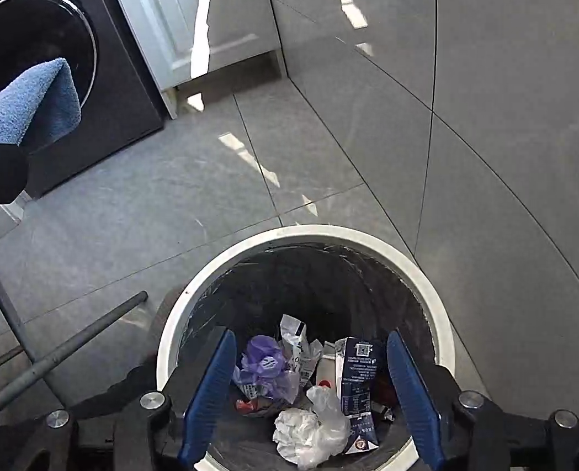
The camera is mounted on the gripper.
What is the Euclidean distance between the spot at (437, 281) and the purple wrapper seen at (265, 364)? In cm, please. 32.3
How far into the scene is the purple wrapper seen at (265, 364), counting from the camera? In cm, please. 31.0
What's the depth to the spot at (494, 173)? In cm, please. 27.1
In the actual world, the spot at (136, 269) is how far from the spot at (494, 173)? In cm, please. 69.5
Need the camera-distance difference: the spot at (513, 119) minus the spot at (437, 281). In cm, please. -28.2
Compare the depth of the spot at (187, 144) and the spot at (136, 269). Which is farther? spot at (187, 144)
